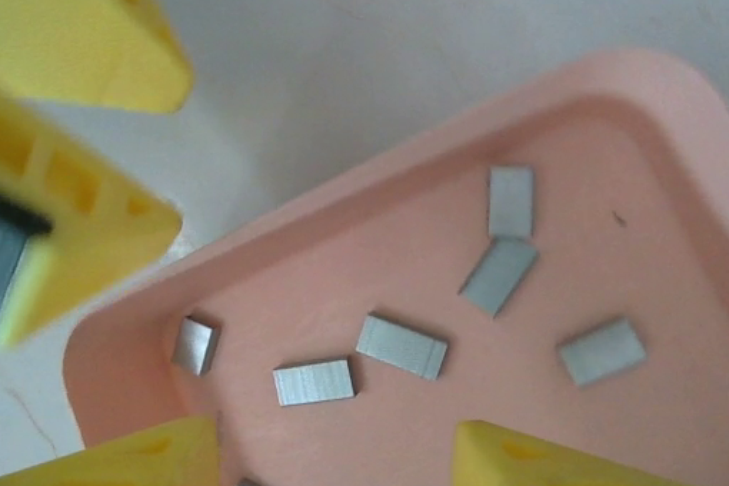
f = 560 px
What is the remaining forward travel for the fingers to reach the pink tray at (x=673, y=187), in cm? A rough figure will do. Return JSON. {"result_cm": 7}
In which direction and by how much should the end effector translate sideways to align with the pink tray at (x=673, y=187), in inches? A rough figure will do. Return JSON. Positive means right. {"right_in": 4}
